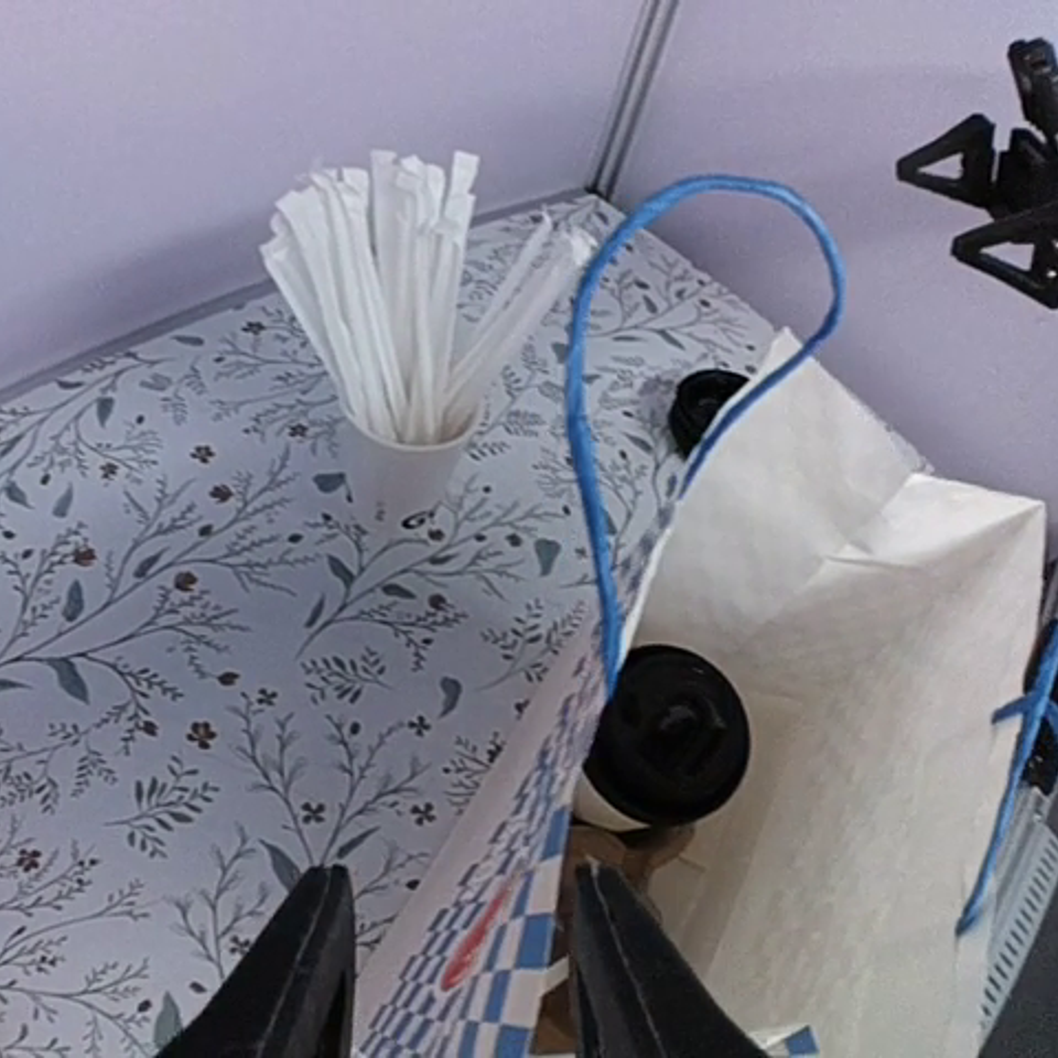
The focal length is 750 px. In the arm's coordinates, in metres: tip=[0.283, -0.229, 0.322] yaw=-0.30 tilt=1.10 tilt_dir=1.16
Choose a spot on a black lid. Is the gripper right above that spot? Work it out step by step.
Black lid: at (671, 750)
Spot straight below the gripper: (342, 973)
Offset right in the image ≈ 0.137 m
Offset up in the image ≈ 0.096 m
Image right, in the arm's axes = (cos(yaw), sin(yaw)) = (cos(-0.30), sin(-0.30)) = (0.955, -0.296)
Image up, in the arm's axes = (-sin(yaw), cos(yaw)) = (0.296, 0.955)
Move = offset right × image right + offset up × image up = 0.137 × (0.955, -0.296) + 0.096 × (0.296, 0.955) = (0.159, 0.051) m
Goal = tip + move = (0.283, -0.229) + (0.159, 0.051) = (0.442, -0.178) m
Length of the move = √(0.159² + 0.051²) = 0.167 m
Lined up (within 0.02 m)? 0.167 ≥ 0.02, so no
